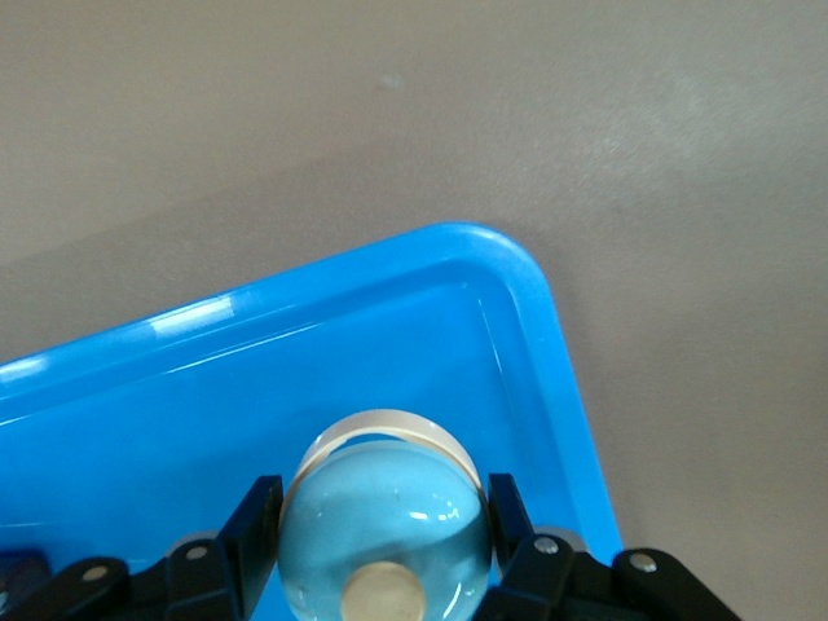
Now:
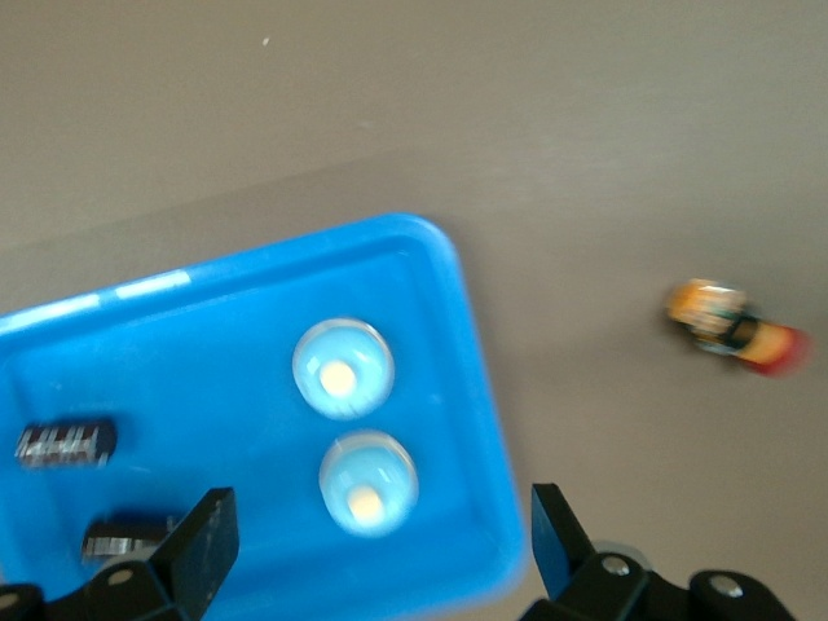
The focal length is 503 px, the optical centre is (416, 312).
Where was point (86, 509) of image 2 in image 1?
out of view
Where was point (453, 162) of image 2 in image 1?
[532, 133]
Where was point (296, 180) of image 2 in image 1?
[289, 178]
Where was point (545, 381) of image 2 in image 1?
[688, 468]
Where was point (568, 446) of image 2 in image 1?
[727, 566]
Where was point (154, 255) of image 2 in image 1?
[87, 303]
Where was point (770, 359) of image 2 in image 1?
out of view
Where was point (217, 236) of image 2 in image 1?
[176, 270]
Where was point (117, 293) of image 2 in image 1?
[13, 373]
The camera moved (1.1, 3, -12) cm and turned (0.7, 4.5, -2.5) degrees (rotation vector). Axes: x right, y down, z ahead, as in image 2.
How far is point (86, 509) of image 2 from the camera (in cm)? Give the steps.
Match in image 1: out of view, so can't triangulate
Depth ~ 34.0 cm
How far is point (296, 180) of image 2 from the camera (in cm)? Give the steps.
Match in image 1: (289, 178)
Lens distortion: small
With the camera's turn undone = (289, 178) rotated by (-0.7, -4.5, 2.5) degrees = (253, 175)
Parallax in x = 253 - 296 = -43 px
Pixels from centre = 253 - 416 = -163 px
Depth = (focal length * move right - pixels from centre * move ahead) / parallax = (503 * 1.1 - (-163) * (-12)) / (-43) = (553.3 - 1956) / (-43) = -1402.7 / (-43) = 32.6 cm
